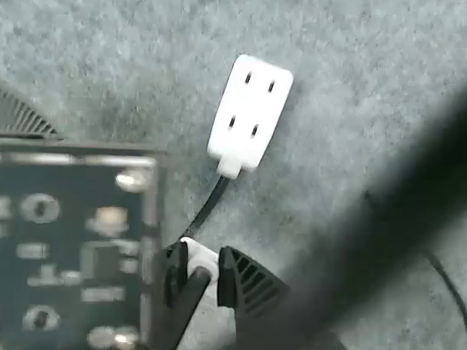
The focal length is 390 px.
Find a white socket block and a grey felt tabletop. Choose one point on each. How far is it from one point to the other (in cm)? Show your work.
White socket block: pixel (250, 116), depth ≈ 19.0 cm
Grey felt tabletop: pixel (360, 65), depth ≈ 21.1 cm
Difference in the image plane ≈ 6.9 cm
Depth difference = 21.1 - 19.0 = 2.1 cm
Total distance = √(difference in the image plane² + depth difference²) = √(6.9² + 2.1²) = 7.2 cm
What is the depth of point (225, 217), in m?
0.208
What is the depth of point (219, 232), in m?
0.208
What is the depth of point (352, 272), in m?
0.218
